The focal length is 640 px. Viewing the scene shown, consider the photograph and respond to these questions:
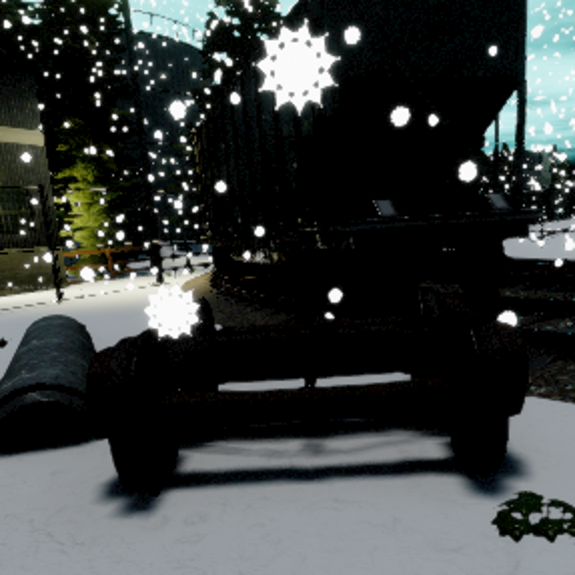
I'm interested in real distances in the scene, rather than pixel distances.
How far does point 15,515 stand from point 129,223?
27544 mm

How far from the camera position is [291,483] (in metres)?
3.86

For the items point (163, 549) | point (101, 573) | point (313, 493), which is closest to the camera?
point (101, 573)

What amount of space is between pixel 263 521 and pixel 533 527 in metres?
1.40

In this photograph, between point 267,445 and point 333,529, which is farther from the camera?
point 267,445

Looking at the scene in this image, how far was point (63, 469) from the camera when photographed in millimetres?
4449

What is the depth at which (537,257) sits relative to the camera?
21422mm

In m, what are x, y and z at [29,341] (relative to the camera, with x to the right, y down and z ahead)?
(-3.07, 0.70, 7.76)

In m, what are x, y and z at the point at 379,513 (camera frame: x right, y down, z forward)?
(0.50, 1.24, 3.30)

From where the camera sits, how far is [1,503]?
12.7ft

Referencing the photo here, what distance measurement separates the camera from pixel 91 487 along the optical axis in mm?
4024

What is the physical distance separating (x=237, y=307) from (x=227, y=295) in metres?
2.46

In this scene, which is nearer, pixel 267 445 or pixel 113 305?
pixel 267 445

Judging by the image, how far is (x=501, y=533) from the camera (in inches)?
114

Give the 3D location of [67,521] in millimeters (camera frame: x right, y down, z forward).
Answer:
(-1264, 1350, 3527)

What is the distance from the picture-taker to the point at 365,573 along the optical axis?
8.89 ft

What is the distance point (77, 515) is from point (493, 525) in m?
2.36

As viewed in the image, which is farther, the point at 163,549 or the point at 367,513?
the point at 367,513

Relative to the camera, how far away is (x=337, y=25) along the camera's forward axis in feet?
28.8

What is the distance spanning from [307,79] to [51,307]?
17.0 meters

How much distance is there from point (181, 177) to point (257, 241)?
2792 cm

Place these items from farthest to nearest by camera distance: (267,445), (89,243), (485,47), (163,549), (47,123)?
(47,123) → (89,243) → (485,47) → (267,445) → (163,549)

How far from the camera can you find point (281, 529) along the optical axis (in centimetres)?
321
